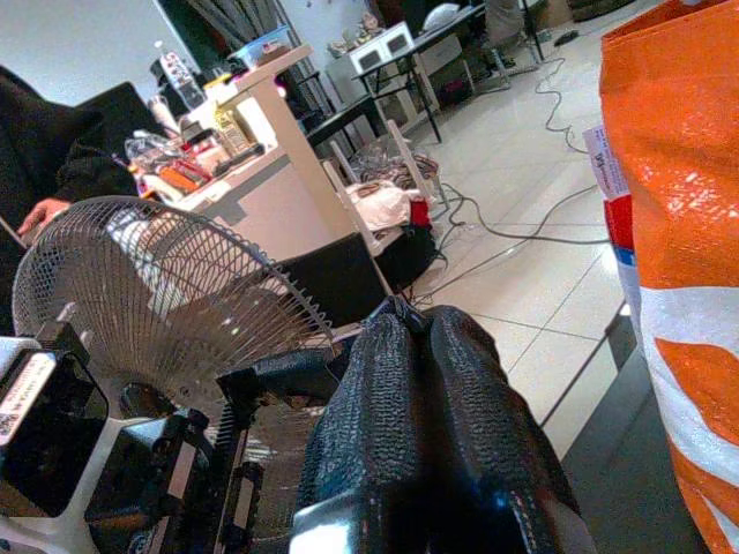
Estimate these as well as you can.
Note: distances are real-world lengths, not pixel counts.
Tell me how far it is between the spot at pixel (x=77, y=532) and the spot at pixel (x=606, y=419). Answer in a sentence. Measured point to point, the spot at pixel (x=77, y=532) and the spot at pixel (x=606, y=419) are 17.0 inches apart.
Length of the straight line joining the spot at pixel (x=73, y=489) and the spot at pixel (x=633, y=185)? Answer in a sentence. The direct distance between the spot at pixel (x=73, y=489) and the spot at pixel (x=633, y=185) works out to 10.1 inches.
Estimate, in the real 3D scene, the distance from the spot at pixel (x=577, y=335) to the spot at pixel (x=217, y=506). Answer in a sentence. The distance of the spot at pixel (x=577, y=335) from the spot at pixel (x=217, y=506) is about 39.6 inches.
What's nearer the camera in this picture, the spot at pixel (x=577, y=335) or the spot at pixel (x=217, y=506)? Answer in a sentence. Weighing the spot at pixel (x=577, y=335) against the spot at pixel (x=217, y=506) for camera distance, the nearer is the spot at pixel (x=217, y=506).
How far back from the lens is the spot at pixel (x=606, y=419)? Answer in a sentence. The distance from the camera to the spot at pixel (x=606, y=419) is 17.2 inches.
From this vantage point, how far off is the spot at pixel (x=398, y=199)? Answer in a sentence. The estimated depth of the spot at pixel (x=398, y=199) from the camera is 58.9 inches.
